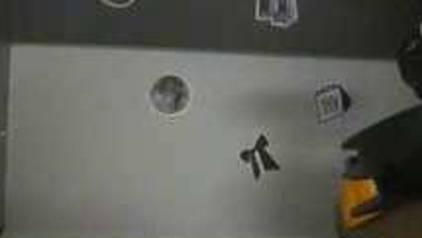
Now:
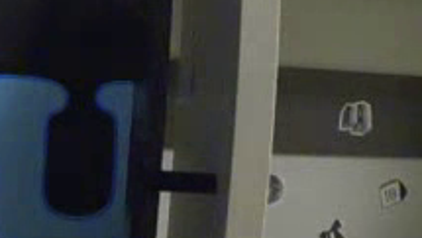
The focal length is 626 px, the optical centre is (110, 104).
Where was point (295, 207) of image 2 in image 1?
[206, 119]
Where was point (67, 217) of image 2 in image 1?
out of view
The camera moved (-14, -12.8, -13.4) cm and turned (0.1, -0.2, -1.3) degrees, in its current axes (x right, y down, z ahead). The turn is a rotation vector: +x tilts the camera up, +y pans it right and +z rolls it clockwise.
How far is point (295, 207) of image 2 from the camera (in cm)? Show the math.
Same point in image 1: (206, 119)
Lens distortion: too large to triangulate
Depth by eye ≈ 77.3 cm
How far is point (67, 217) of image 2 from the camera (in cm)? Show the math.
Same point in image 1: out of view, so can't triangulate
Depth by eye ≈ 101.1 cm
